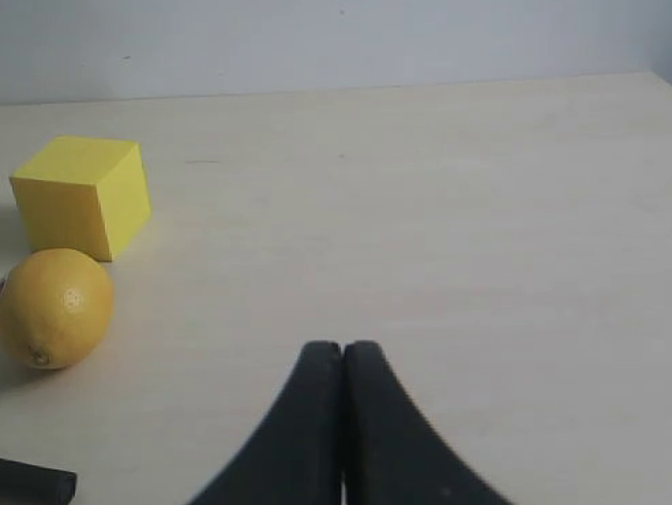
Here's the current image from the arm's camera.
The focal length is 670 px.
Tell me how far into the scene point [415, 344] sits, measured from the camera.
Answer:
381 millimeters
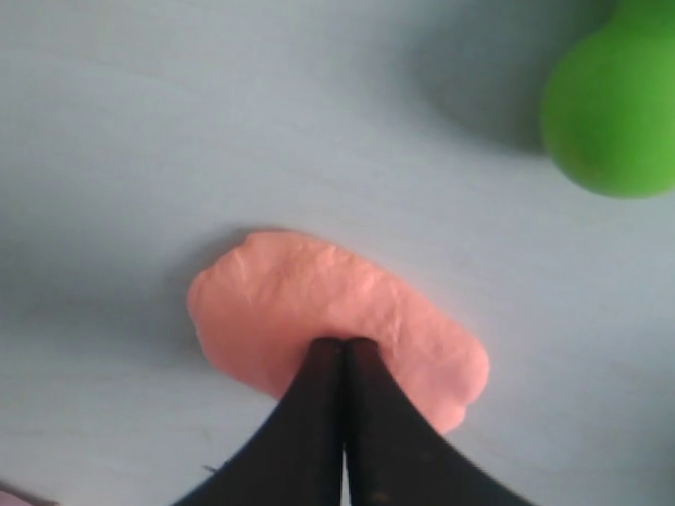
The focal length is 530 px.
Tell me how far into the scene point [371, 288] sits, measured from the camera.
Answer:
115 millimeters
